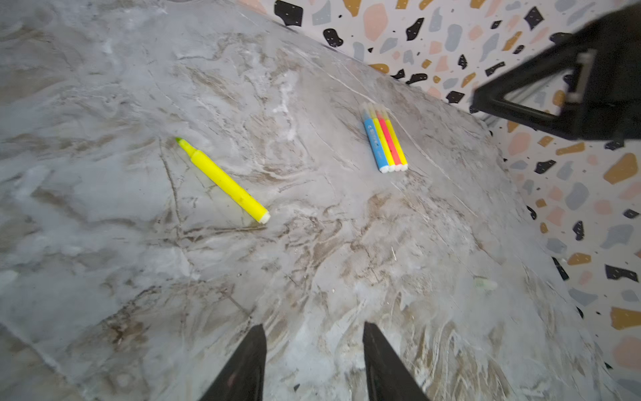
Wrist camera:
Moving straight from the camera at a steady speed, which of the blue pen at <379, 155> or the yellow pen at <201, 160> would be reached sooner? The yellow pen
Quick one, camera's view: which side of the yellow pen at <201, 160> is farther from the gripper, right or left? Left
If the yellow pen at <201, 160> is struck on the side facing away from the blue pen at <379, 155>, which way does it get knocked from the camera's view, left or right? Right
